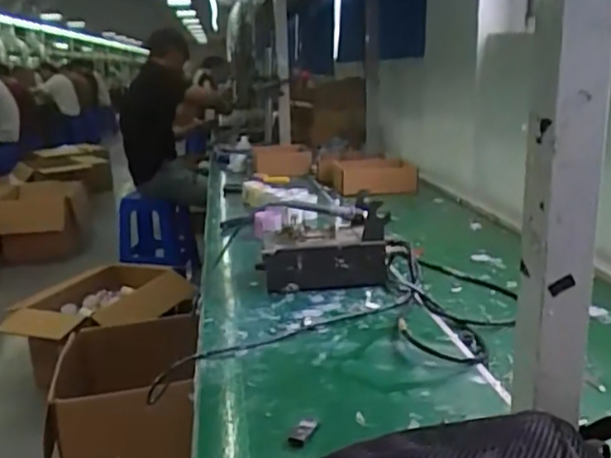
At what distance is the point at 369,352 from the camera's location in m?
0.731

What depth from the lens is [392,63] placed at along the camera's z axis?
2457mm

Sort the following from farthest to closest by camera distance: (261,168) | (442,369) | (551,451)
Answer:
(261,168) → (442,369) → (551,451)

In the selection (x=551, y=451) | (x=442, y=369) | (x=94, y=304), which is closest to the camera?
(x=551, y=451)

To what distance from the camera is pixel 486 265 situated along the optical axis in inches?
42.77

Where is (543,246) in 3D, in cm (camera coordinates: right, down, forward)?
(17.5, 1.3, 46.4)

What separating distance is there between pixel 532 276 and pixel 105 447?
1176mm

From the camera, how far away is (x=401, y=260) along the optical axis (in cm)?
110.1

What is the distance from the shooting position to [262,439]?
0.562m

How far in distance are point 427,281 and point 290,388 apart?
1.281 ft

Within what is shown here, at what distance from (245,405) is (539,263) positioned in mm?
315

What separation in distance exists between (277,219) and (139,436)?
57.9 cm

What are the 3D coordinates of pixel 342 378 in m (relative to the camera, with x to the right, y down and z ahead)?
(0.039, 0.158, 0.663)

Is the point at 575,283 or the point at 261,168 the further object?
the point at 261,168

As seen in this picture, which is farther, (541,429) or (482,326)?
(482,326)

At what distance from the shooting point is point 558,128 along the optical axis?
1.421ft

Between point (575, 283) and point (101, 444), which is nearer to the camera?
point (575, 283)

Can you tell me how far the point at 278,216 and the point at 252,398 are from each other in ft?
2.065

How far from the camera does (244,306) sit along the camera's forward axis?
873 mm

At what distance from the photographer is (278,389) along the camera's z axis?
64.5 centimetres

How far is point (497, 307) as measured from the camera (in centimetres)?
90.7

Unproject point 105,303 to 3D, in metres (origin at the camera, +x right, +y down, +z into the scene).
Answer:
(-0.833, 0.312, 2.596)

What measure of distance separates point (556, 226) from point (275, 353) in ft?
1.255
